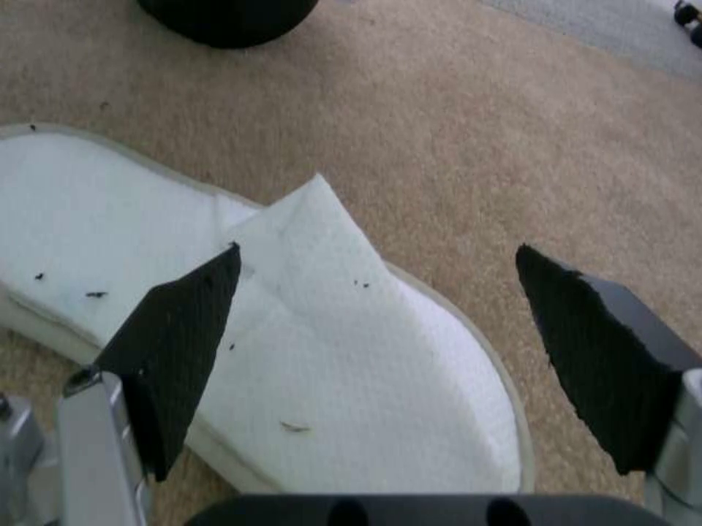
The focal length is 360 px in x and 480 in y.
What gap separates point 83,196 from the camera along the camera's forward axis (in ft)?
0.55

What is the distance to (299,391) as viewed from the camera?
0.14m

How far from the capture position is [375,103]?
0.32 meters

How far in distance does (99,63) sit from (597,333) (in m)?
0.30

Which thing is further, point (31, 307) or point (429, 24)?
point (429, 24)

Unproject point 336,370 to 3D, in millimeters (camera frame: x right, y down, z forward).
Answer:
(-6, 35, 151)

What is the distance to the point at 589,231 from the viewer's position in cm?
31.6

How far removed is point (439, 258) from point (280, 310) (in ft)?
0.40

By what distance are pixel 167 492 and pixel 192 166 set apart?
140mm

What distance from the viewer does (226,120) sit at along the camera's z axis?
249 mm

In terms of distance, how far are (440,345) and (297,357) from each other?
6.8 centimetres

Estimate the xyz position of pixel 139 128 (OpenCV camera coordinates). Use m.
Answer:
(-0.132, -0.061, 0.222)

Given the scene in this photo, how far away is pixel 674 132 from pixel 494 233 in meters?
0.51

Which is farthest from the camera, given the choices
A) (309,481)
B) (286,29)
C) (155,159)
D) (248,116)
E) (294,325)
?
(286,29)

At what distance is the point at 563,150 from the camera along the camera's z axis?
390 mm

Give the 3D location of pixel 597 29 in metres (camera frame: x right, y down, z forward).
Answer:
(0.568, -0.397, 0.813)

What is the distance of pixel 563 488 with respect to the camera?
0.590ft

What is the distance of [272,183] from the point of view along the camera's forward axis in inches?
9.06

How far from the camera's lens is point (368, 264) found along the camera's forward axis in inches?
6.03

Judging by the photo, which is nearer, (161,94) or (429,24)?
(161,94)

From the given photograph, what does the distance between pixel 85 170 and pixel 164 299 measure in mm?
127

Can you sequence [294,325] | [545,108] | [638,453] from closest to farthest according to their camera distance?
[638,453]
[294,325]
[545,108]

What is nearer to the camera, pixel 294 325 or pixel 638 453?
pixel 638 453
